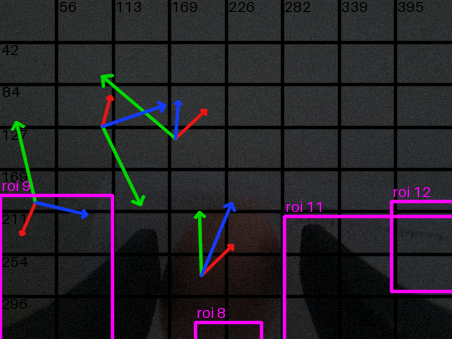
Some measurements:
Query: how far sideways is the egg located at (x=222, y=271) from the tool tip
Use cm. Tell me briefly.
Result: My estimate is 0.2cm left.
